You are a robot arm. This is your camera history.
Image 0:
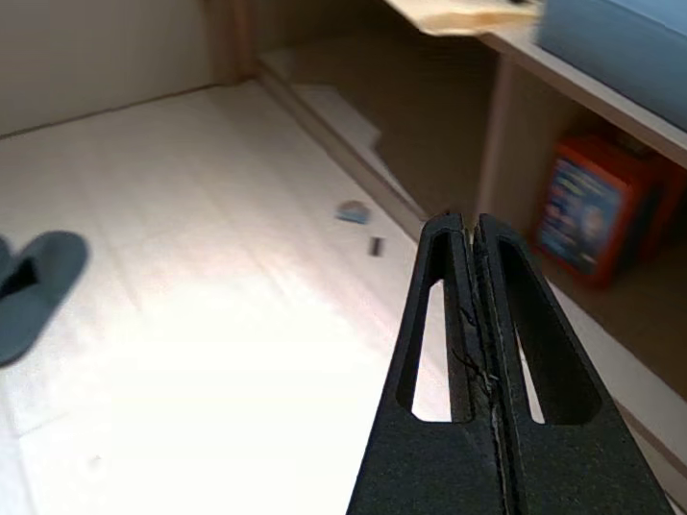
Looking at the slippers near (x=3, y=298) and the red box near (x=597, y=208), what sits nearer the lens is the red box.
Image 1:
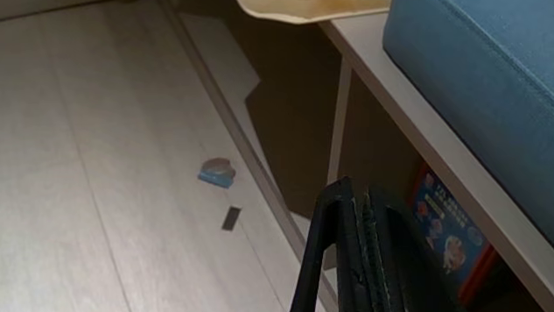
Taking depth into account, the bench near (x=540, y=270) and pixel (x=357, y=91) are 0.253 m apart.
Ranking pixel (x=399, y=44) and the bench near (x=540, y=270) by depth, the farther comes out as pixel (x=399, y=44).
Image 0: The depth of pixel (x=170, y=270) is 1.064 m.
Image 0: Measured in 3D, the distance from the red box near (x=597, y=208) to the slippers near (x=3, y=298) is 0.894 m.
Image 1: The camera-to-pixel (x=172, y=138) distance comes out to 1.034 m.
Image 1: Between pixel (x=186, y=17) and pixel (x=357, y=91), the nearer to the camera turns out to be pixel (x=357, y=91).
